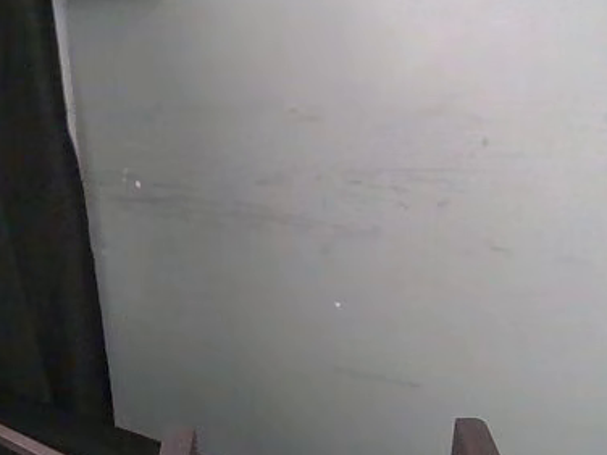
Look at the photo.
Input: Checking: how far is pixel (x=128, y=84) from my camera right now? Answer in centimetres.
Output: 87.7 centimetres
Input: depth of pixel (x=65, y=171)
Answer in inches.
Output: 36.9 inches
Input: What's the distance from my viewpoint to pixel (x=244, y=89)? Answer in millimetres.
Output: 790 millimetres
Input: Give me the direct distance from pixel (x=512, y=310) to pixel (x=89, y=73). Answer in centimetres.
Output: 65.6 centimetres
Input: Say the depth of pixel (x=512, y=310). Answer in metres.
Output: 0.708 metres
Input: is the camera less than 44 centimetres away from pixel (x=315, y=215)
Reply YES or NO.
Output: NO
